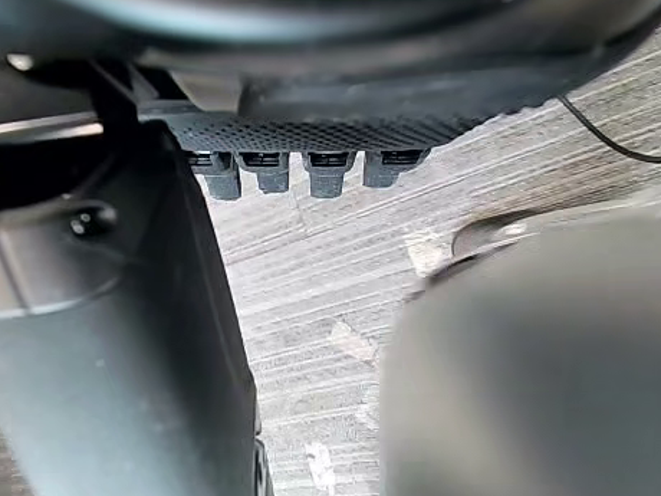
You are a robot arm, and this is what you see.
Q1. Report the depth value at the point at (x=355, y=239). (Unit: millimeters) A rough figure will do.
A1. 636 mm.

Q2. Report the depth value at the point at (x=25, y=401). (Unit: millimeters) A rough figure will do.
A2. 50 mm.

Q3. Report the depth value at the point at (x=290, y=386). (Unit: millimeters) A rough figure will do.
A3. 682 mm.

